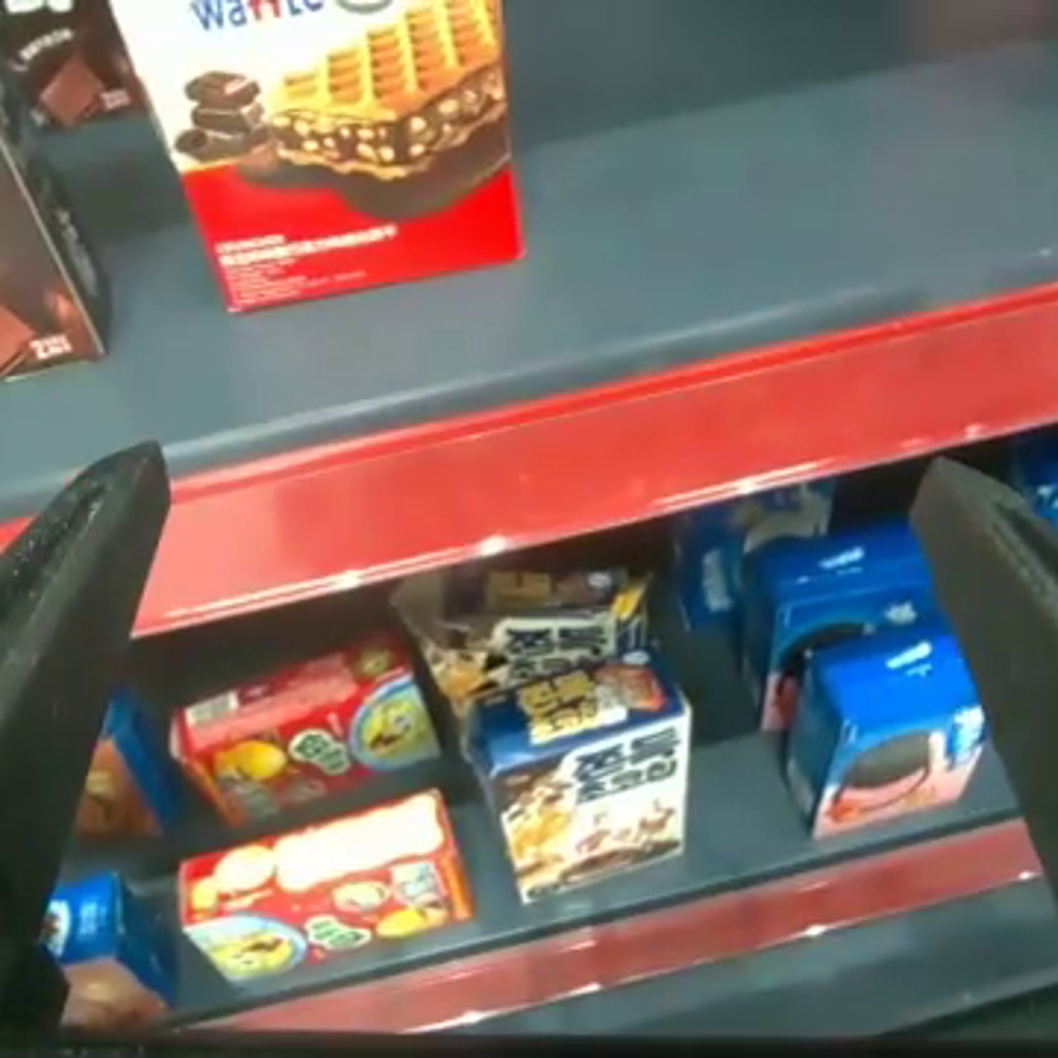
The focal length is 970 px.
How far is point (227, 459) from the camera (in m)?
0.270
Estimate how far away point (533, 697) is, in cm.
49.6
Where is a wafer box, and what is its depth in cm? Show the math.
Pixel: (333, 133)
Endpoints: (171, 156), (508, 129)
Apparent size = √((508 - 171)² + (156 - 129)²) = 338 px
Real size ≈ 9.5 cm
Depth = focal length · real size / apparent size = 970 · 9.5 / 338 = 27.3 cm
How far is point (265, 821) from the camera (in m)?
0.635
